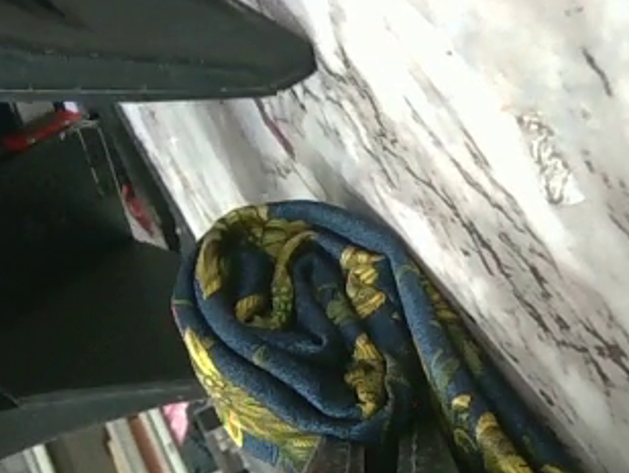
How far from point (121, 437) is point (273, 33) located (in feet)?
7.692

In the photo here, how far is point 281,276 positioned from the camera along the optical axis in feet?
0.485

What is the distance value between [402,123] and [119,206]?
0.130 meters

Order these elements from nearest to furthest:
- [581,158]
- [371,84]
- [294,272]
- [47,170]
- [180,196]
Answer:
[581,158] → [371,84] → [294,272] → [47,170] → [180,196]

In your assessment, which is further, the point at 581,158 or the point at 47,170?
the point at 47,170

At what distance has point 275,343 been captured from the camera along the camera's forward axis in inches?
5.37

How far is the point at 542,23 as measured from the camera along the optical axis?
7.7 centimetres

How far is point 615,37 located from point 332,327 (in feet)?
0.267

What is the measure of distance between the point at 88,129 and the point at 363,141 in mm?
103

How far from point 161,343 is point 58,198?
4.8 cm

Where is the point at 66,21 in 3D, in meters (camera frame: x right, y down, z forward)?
(-0.040, -0.035, 0.142)

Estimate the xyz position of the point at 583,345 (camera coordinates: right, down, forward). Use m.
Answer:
(0.033, 0.013, 0.094)

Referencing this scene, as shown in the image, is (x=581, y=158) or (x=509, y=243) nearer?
(x=581, y=158)

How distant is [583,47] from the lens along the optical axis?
73 millimetres

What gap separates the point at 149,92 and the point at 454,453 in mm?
77

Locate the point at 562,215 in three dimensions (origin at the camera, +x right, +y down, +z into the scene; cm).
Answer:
(2.8, -0.2, 8.7)

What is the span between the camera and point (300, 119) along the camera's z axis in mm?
167

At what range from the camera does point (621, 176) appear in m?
0.074

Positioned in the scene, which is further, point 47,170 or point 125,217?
point 125,217

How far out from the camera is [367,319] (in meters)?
0.136

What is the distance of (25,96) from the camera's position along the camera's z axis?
5.65 inches

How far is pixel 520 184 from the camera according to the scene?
93 millimetres

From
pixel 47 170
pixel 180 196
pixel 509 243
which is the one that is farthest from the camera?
pixel 180 196
